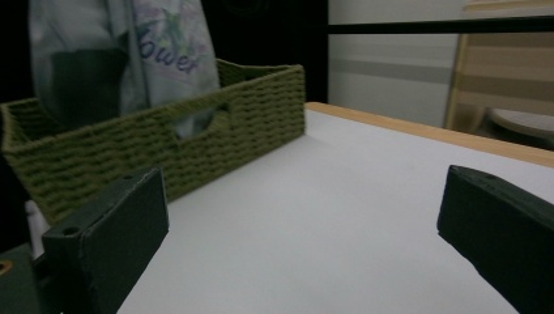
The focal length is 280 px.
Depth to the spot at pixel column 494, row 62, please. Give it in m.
1.244 metres.
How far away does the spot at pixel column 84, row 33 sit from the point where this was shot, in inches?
11.0 inches.
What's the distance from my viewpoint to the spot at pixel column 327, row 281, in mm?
235 millimetres.
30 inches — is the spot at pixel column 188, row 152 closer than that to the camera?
Yes.
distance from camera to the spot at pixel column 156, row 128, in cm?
32.1 centimetres.
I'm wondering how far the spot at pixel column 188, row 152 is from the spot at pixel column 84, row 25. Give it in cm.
16.7 centimetres.
